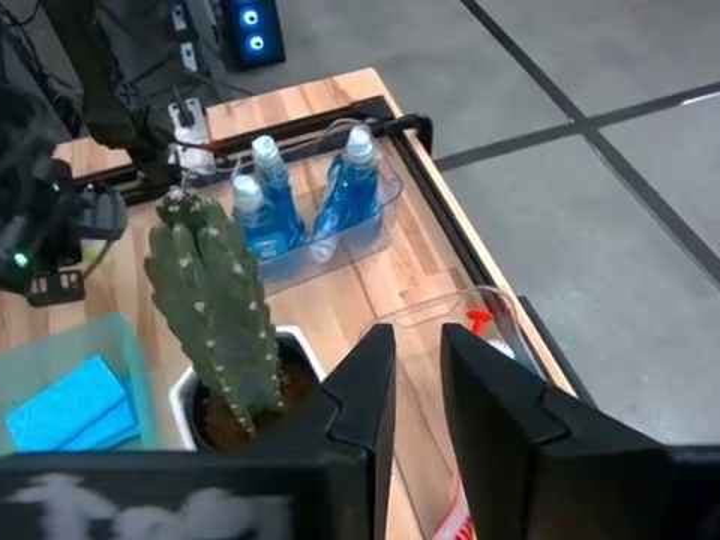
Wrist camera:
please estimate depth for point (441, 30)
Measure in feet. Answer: around 8.1 feet
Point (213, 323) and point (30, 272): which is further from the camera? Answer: point (30, 272)
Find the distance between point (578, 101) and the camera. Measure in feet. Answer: around 6.9 feet
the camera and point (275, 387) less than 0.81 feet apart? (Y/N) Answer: N
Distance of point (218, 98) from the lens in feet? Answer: around 5.9 feet
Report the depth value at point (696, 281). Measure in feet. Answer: around 5.1 feet
